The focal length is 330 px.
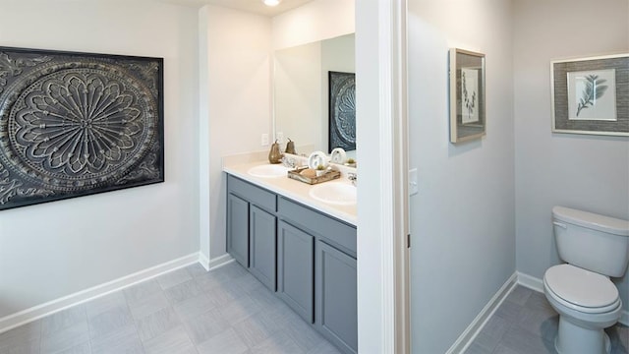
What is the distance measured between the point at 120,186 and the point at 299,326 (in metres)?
1.71

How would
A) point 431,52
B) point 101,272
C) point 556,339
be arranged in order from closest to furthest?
1. point 431,52
2. point 556,339
3. point 101,272

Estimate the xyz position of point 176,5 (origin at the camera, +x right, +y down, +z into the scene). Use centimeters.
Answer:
(-112, -140, 266)

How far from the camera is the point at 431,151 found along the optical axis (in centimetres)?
156

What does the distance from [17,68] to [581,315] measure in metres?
3.47

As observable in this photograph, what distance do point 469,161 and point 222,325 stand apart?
186 cm

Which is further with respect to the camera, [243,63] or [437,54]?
[243,63]

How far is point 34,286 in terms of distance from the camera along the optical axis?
2252 mm

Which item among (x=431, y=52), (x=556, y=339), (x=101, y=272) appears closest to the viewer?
(x=431, y=52)

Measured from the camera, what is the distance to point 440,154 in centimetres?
162

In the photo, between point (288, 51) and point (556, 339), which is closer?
point (556, 339)

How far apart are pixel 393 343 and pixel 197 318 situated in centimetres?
150

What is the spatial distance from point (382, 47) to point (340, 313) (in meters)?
1.38

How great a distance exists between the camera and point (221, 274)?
2830 mm

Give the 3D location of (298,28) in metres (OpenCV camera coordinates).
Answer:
(-0.14, -1.26, 2.77)

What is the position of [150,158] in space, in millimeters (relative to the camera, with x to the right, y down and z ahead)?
(-1325, -147, 2650)

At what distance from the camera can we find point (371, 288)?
4.48 feet

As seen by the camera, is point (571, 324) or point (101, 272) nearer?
point (571, 324)

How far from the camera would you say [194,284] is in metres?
2.68

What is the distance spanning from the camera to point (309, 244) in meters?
1.98

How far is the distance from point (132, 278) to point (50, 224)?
0.73m

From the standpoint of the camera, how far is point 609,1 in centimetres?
193

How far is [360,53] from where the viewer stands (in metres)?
1.29
